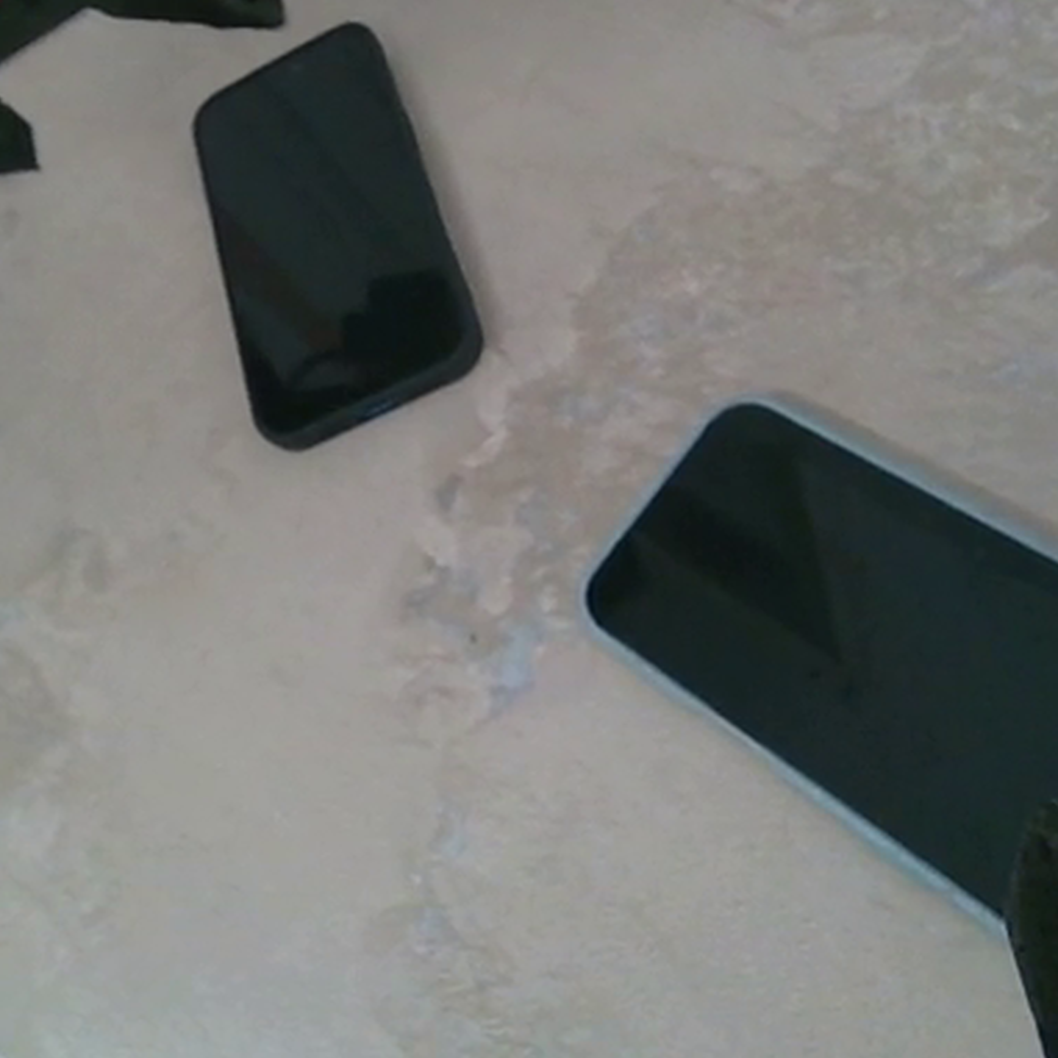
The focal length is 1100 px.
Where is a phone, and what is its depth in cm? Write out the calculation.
Pixel: (348, 290)
Opposite edges: (222, 272), (435, 198)
Size in the image = √((435 − 222)² + (272 − 198)²) = 225 px
Real size ≈ 7.6 cm
Depth = focal length × real size / size in the image = 1100 × 7.6 / 225 = 37.2 cm
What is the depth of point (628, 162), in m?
0.328
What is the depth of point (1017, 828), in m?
0.220
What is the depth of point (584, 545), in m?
0.284
